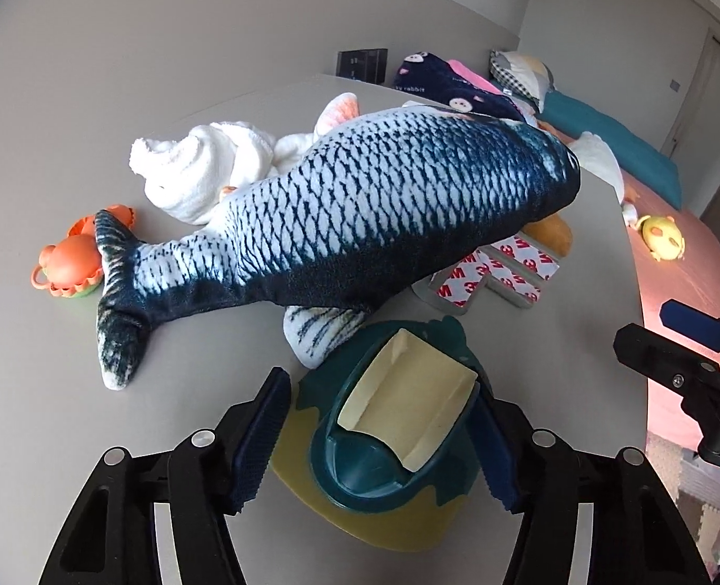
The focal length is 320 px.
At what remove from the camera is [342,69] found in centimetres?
49.0

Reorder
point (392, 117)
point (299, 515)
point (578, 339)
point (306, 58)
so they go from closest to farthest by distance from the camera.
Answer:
1. point (299, 515)
2. point (392, 117)
3. point (578, 339)
4. point (306, 58)

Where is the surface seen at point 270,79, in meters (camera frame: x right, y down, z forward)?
(-0.133, -0.308, 0.383)

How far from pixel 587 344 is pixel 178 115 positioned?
1.455ft

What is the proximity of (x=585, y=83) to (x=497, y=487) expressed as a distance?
10.165ft

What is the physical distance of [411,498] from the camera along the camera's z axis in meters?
0.098

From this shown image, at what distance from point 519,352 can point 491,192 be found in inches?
3.22

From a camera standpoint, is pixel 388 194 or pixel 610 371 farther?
pixel 610 371

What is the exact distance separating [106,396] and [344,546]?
0.384ft

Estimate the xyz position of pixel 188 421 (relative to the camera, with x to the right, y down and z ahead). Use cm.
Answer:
(-6.9, 5.0, 10.8)

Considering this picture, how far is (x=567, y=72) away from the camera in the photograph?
71.60 inches

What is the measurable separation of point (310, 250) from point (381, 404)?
0.181 ft

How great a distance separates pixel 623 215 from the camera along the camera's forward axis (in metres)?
0.826

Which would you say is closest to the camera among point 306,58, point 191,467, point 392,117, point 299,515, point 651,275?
point 191,467

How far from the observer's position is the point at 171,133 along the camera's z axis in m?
0.273

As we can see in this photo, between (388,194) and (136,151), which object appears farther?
(136,151)

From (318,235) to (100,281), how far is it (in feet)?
0.425

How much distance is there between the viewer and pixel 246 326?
0.140 meters

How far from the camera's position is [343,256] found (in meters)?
0.108

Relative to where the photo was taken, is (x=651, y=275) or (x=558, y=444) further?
(x=651, y=275)

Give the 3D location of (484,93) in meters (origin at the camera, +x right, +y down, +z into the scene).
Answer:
(0.245, -0.404, 0.532)

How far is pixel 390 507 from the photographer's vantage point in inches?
3.74

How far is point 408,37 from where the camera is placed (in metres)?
0.602
